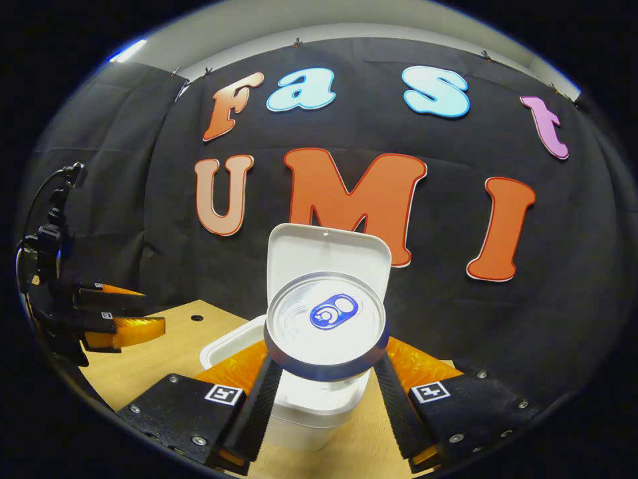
**Is the pop can located at (326, 326) or point (371, 154) the nearer one?
[A] the pop can located at (326, 326)
[B] point (371, 154)**
[A]

**Now determine: point (202, 296) or point (327, 97), which is farther from the camera?
[A] point (327, 97)
[B] point (202, 296)**
[B]

**Depth reading at point (337, 297)?
[A] 19.6 cm
[B] 10.6 cm**
[B]

**Determine whether point (240, 322) is positioned at a distance of less than 100 cm from the camera.
[A] No
[B] Yes**
[B]

**How far is it from point (371, 154) over to the pop can located at (326, 326)?
[A] 72.9 cm
[B] 43.7 cm**
[B]

**How far away does point (189, 367) sit from the point where this was shot?
[A] 18.8 cm
[B] 9.0 cm
[C] 39.2 cm**
[C]

